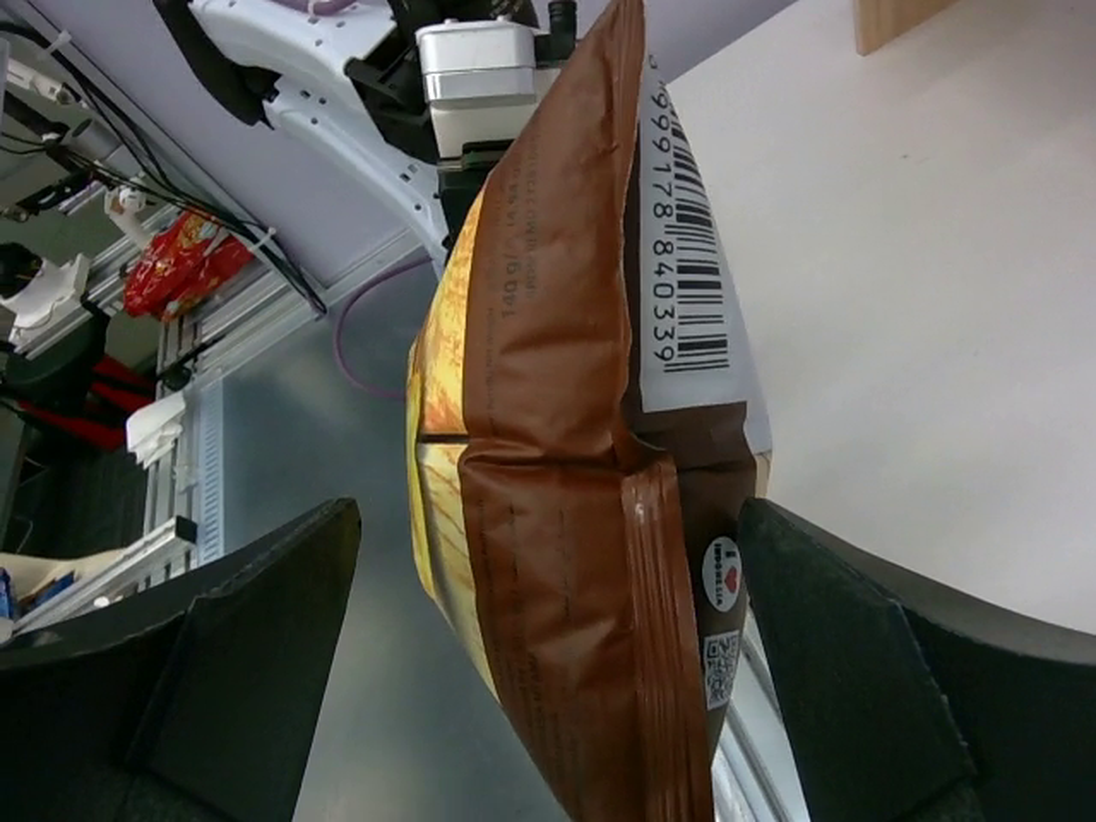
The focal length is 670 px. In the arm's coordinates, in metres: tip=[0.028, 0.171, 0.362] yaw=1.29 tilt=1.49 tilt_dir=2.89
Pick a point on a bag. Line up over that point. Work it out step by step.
Bag: at (588, 427)
Where the gripper would land: (546, 505)
Gap right in the image ≈ 0.018 m
Gap up in the image ≈ 0.004 m
Image right, in the arm's axes = (cos(yaw), sin(yaw)) = (cos(1.29), sin(1.29)) = (0.277, 0.961)
Image up, in the arm's axes = (-sin(yaw), cos(yaw)) = (-0.961, 0.277)
Move = gap right * image right + gap up * image up = 0.018 * (0.277, 0.961) + 0.004 * (-0.961, 0.277) = (0.001, 0.018) m
Goal = tip + move = (0.028, 0.171) + (0.001, 0.018) = (0.029, 0.189) m
Length of the move = sqrt(0.001^2 + 0.018^2) = 0.018 m
Already lined up (within 0.02 m)? 0.018 < 0.02, so yes
